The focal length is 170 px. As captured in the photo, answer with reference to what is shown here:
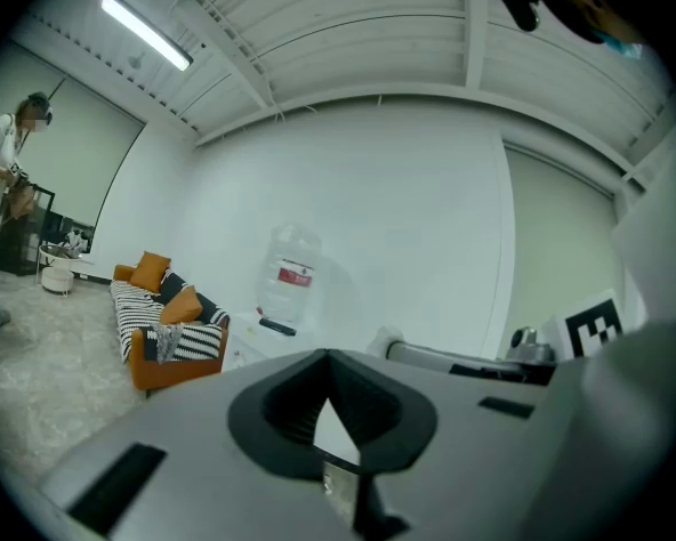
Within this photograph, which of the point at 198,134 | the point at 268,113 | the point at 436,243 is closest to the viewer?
the point at 436,243

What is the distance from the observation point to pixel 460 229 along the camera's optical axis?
0.792 metres

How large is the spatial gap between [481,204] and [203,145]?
384.7 centimetres

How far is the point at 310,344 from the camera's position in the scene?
2.943 ft

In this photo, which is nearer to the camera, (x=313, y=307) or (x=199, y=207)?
(x=313, y=307)

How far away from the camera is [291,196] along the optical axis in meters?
1.186

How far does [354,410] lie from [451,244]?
0.944 meters

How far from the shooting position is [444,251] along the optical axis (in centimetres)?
80.3

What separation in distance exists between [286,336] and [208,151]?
309.3 centimetres

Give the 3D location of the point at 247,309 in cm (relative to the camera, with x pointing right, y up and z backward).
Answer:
(-64.5, -28.5, -112.4)

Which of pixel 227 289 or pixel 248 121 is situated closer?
pixel 227 289

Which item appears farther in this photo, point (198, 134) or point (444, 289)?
point (198, 134)

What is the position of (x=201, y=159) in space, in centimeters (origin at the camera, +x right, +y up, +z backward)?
(-214.8, 177.1, -197.5)

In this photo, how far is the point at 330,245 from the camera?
39.58 inches

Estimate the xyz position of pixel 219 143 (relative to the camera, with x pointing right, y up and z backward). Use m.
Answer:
(-1.756, 1.918, -1.890)

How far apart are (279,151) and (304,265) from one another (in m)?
1.300

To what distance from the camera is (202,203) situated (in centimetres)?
163.7

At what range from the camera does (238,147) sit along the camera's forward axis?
1.654 meters

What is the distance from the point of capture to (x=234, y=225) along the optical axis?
1341 millimetres

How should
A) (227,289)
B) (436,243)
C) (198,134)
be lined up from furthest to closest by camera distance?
1. (198,134)
2. (227,289)
3. (436,243)

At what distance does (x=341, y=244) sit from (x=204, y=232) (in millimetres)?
1519

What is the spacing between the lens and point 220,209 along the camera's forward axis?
1470 millimetres

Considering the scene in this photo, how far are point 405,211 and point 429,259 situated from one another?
297mm
